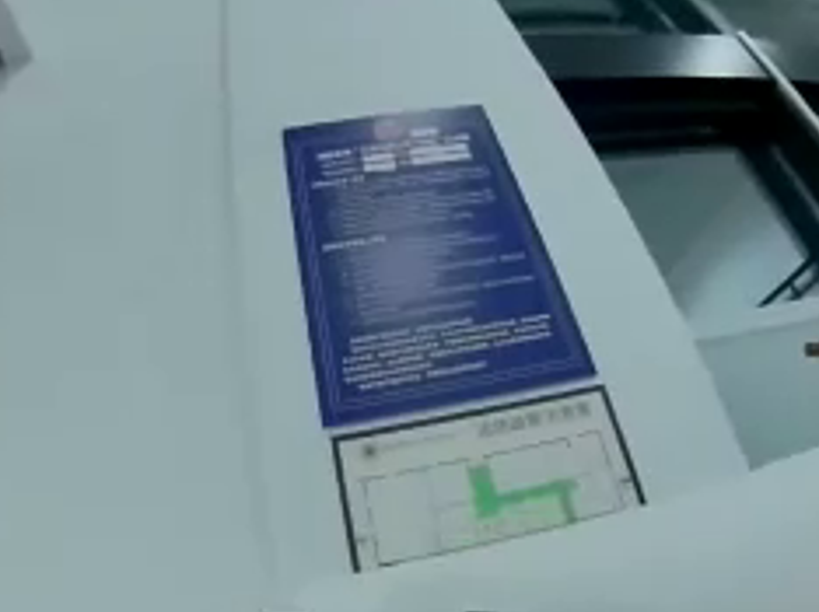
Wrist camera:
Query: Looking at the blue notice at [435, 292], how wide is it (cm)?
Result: About 29.7 cm, judging by the image.
